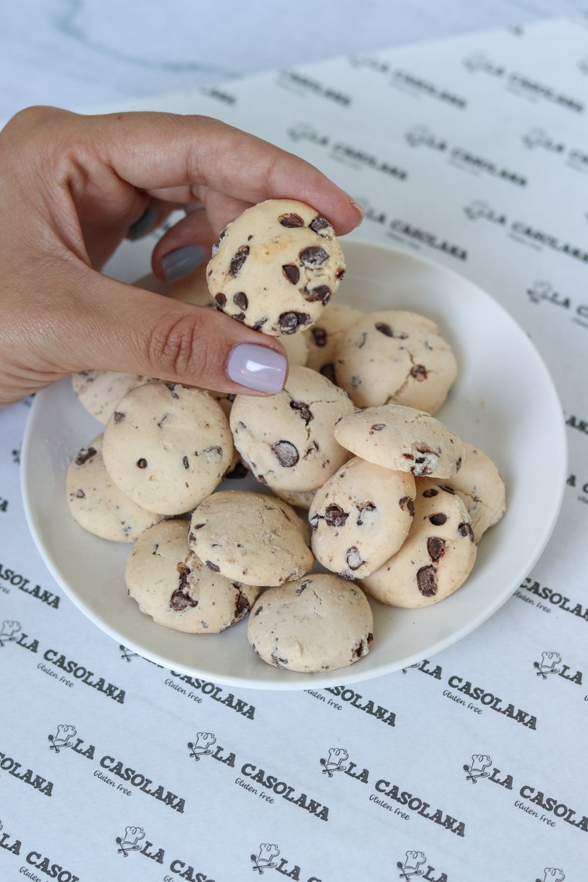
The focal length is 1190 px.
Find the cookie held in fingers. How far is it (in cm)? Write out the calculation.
Location: (275, 266)
Opposite edges: (227, 314), (324, 219)
Apparent size = sqrt((324 - 227)**2 + (314 - 219)**2) = 136 px
Real size ~ 3.9 cm
Depth = focal length * real size / apparent size = 1190 * 3.9 / 136 = 34.1 cm
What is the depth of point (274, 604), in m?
0.353
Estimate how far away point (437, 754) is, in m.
0.371
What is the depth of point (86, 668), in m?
0.386
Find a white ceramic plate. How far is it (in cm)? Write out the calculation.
Location: (471, 408)
Opposite edges: (66, 589), (560, 408)
Apparent size = sqrt((560 - 66)**2 + (589 - 408)**2) = 526 px
Real size ~ 16.7 cm
Depth = focal length * real size / apparent size = 1190 * 16.7 / 526 = 37.8 cm
